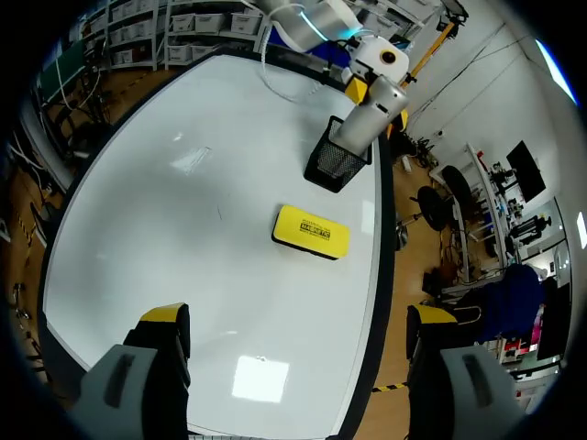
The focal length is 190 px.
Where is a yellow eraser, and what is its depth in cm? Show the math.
Location: (300, 229)
Endpoints: (276, 221), (348, 245)
Size in the image = √((348 - 276)² + (245 - 221)²) = 76 px
Actual size ≈ 11.0 cm
Distance = focal length × actual size / size in the image = 190 × 11.0 / 76 = 27.5 cm
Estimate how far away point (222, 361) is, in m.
0.189
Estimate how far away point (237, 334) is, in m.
0.211
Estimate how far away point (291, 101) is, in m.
0.413
